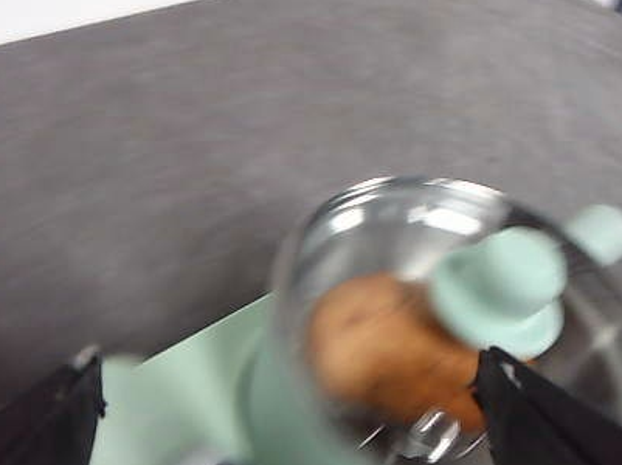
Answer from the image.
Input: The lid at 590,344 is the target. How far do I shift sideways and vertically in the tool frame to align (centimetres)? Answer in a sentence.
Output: In the gripper frame, pointing the fingers straight at the lid at 590,344 calls for a shift of 13.1 centimeters to the right and 9.7 centimeters down.
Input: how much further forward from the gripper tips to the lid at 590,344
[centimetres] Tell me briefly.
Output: Around 16.7 centimeters to go.
